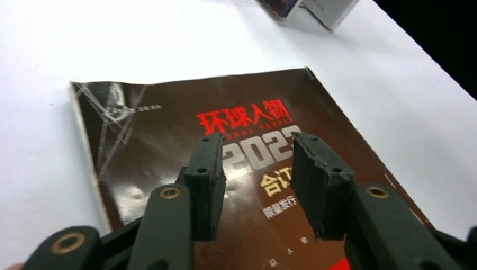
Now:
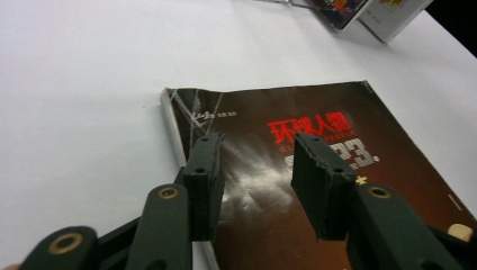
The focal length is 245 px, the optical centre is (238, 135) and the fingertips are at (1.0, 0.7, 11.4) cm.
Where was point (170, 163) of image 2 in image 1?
[79, 162]
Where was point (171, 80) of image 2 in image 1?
[83, 73]
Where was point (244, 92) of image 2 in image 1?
[172, 84]
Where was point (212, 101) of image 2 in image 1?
[131, 95]
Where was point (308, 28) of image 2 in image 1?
[252, 17]
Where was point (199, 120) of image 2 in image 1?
[115, 116]
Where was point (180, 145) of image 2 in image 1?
[85, 143]
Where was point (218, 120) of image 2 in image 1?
[139, 115]
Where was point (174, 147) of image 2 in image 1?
[81, 146]
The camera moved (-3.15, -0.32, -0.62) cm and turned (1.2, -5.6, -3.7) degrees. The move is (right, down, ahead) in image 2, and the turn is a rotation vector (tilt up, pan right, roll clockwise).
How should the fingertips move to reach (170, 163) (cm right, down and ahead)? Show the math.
In image 1: (79, 162)
Lens distortion: small
Without the rotation = (79, 162) rotated by (-1.2, 5.6, 3.7) degrees = (109, 157)
Shift in x = 109 - 170 = -61 px
Pixels from centre = 109 - 238 = -129 px
Depth = (focal length * move right - pixels from centre * move ahead) / shift = (245 * (-3.15) - (-129) * (-0.62)) / (-61) = (-771.75 - 79.98) / (-61) = -851.73 / (-61) = 14.0 cm
Right of the camera = (x - centre x) * depth / focal length = (170 - 238) * 14.0 / 245 = -3.9 cm
Down from the camera = (y - centre y) * depth / focal length = (163 - 135) * 14.0 / 245 = 1.6 cm
From the fingertips = (right, down, depth) - fingertips = (-3.9, 1.6, 14.0) - (1.0, 0.7, 11.4) = (-4.9, 0.9, 2.6) cm
Between the fingers? no
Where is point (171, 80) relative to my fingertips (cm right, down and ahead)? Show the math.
In image 1: (83, 73)
Lens distortion: small
Without the rotation = (83, 73) rotated by (-1.2, 5.6, 3.7) degrees = (119, 73)
Shift in x = 119 - 171 = -52 px
Pixels from centre = 119 - 238 = -119 px
Depth = (focal length * move right - pixels from centre * move ahead) / shift = (245 * (-3.15) - (-119) * (-0.62)) / (-52) = (-771.75 - 73.78) / (-52) = -845.53 / (-52) = 16.3 cm
Right of the camera = (x - centre x) * depth / focal length = (171 - 238) * 16.3 / 245 = -4.5 cm
Down from the camera = (y - centre y) * depth / focal length = (80 - 135) * 16.3 / 245 = -3.7 cm
From the fingertips = (right, down, depth) - fingertips = (-4.5, -3.7, 16.3) - (1.0, 0.7, 11.4) = (-5.5, -4.4, 4.9) cm
Between the fingers? no
